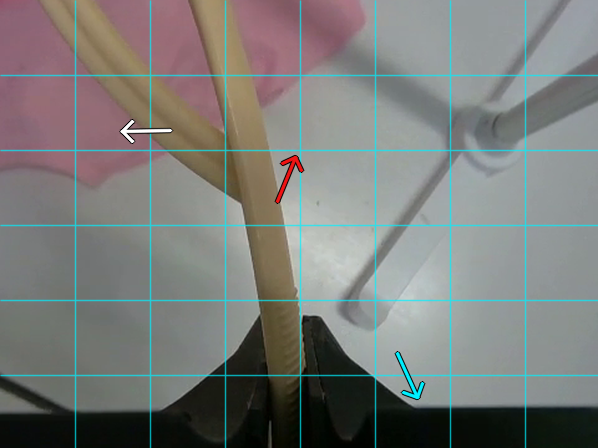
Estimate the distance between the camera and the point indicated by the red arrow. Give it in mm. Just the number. 399
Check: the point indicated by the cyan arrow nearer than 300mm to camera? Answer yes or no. no
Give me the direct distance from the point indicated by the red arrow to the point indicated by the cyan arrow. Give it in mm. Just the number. 224
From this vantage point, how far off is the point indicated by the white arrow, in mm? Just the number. 382
